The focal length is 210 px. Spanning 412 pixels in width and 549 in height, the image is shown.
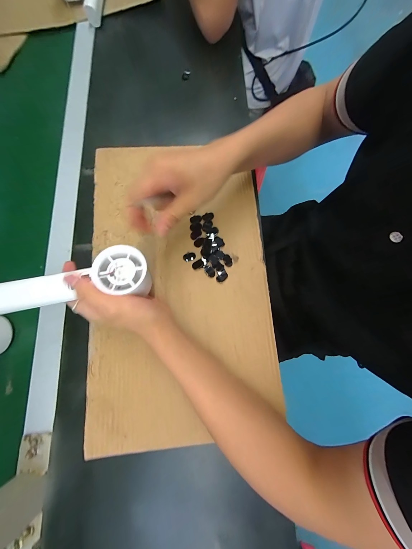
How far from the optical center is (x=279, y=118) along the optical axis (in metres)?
0.290

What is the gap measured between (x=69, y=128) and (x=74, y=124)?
0.052 feet

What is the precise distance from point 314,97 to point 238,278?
285 millimetres

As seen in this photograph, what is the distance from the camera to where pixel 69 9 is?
0.453 metres

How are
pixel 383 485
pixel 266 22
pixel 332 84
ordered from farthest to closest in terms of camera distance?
pixel 266 22
pixel 332 84
pixel 383 485

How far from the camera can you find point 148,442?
260 mm

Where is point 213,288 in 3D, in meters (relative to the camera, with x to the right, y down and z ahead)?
(0.011, 0.022, 0.317)

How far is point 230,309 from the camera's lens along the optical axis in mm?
304

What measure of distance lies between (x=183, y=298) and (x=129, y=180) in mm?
223

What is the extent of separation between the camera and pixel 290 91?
69.5 centimetres

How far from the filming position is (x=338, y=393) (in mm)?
325

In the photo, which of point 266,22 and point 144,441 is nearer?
point 144,441

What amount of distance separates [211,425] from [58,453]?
0.201 m

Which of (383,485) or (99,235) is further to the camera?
(99,235)

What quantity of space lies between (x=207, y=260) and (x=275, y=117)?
22.0cm

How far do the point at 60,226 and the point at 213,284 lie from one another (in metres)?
0.263

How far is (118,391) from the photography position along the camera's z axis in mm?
278

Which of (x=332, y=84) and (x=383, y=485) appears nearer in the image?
(x=383, y=485)

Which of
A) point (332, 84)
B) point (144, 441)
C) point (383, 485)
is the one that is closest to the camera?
point (383, 485)

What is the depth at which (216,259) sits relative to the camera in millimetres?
325

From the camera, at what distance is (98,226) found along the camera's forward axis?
0.335m

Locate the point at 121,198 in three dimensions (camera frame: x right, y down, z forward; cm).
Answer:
(-14.0, -12.6, 35.0)

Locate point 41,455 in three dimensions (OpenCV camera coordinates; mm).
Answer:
(-208, 230, 259)
